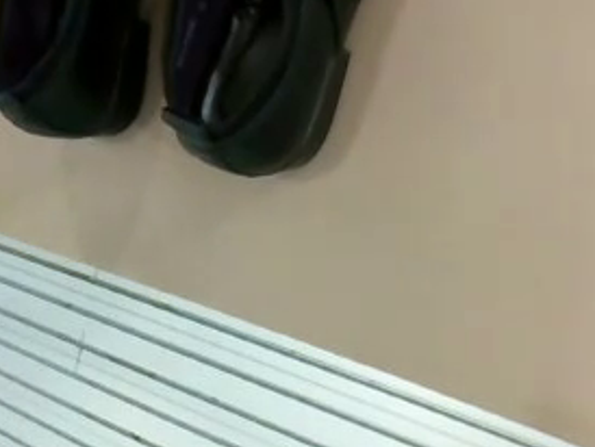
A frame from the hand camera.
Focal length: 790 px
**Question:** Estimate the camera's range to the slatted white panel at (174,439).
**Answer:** 636 mm

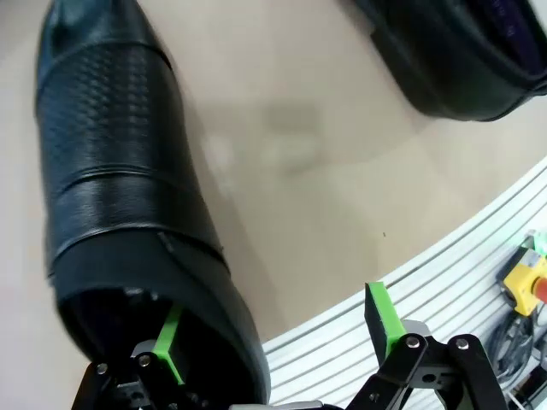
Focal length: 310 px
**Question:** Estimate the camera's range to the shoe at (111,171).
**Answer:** 103 mm

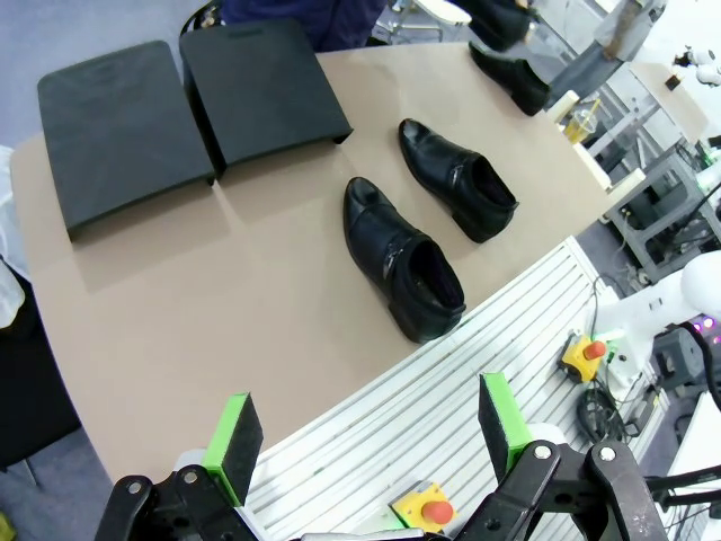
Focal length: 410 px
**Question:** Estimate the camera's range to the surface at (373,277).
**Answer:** 569 mm

